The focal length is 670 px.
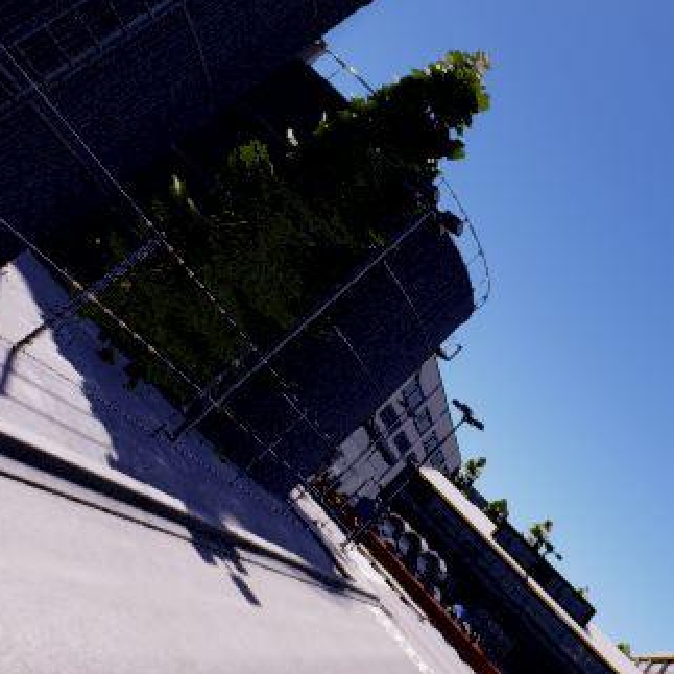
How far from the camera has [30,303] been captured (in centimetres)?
1730

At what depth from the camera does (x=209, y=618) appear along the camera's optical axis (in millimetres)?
10855

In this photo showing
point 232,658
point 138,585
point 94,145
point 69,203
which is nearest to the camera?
point 138,585

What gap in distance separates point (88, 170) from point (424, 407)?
2221 inches

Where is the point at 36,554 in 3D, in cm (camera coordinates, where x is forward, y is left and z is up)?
(779, 299, -214)

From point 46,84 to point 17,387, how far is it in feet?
15.9

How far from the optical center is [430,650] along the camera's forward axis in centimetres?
3721

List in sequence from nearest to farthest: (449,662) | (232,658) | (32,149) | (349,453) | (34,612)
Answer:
(34,612) < (232,658) < (32,149) < (449,662) < (349,453)

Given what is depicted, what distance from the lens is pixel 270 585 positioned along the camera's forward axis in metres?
16.2

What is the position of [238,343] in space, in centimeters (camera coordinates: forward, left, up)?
(1971, 261, -2)

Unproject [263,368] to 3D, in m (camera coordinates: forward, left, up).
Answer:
(20.15, 1.95, -0.74)

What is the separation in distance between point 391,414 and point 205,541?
160 feet

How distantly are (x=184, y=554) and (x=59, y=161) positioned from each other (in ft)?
24.8

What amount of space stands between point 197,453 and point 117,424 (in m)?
6.05

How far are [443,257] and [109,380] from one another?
48.0 ft

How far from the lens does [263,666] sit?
1125 centimetres

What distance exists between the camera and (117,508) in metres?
11.0

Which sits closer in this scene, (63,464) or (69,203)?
(63,464)

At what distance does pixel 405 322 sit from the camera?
28.4 meters

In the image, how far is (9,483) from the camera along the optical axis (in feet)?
28.2

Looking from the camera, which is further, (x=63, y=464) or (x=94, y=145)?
(x=94, y=145)

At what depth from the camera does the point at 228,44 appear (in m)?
13.8

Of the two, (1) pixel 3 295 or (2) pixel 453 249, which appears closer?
(1) pixel 3 295
